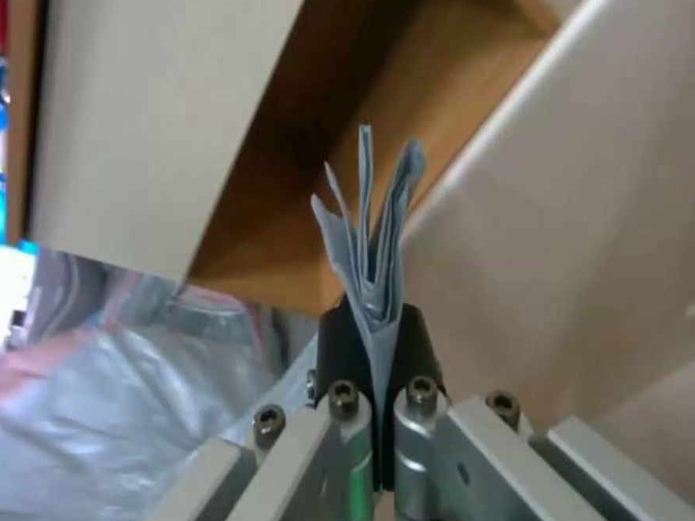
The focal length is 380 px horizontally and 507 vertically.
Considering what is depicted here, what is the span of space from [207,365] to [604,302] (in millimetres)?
685

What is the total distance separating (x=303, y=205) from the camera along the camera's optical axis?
0.675 metres

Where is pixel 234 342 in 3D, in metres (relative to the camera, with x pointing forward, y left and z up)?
(0.760, 0.227, -0.123)

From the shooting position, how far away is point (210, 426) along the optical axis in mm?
714

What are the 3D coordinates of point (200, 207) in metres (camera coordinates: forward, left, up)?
(0.393, 0.154, 0.041)

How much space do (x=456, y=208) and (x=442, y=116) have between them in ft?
0.943

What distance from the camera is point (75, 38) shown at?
266mm

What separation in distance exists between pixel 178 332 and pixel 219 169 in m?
0.550

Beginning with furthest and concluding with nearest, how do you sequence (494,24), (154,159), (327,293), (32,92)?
(327,293)
(494,24)
(154,159)
(32,92)

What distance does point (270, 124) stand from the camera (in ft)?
2.373

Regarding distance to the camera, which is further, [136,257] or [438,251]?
[136,257]

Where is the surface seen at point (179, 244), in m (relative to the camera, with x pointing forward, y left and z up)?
(0.416, 0.186, 0.013)

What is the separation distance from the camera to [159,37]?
0.928ft

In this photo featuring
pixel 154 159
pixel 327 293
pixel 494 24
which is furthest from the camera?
pixel 327 293

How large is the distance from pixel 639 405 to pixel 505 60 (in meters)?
0.270

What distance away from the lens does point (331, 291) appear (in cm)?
57.6

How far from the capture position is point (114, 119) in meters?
0.310

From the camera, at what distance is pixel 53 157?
31.6 centimetres

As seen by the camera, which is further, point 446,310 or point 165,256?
point 165,256

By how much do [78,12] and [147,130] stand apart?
82 mm

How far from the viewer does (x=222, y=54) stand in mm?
304

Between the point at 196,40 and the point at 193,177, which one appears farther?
the point at 193,177

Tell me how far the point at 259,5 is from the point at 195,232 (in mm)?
201
